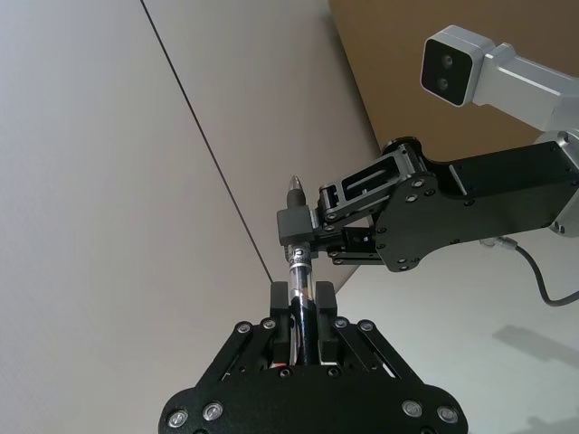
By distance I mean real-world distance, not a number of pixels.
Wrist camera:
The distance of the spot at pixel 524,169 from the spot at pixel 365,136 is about 0.69 metres.
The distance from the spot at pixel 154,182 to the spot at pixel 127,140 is 0.06 metres.
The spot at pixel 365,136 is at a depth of 0.83 metres.
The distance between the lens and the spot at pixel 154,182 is 0.43 metres.
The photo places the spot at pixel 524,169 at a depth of 0.17 metres.
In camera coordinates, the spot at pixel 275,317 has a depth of 0.16 metres.
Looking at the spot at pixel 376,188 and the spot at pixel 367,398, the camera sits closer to the spot at pixel 367,398.
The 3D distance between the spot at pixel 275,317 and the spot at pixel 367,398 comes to 0.06 metres.
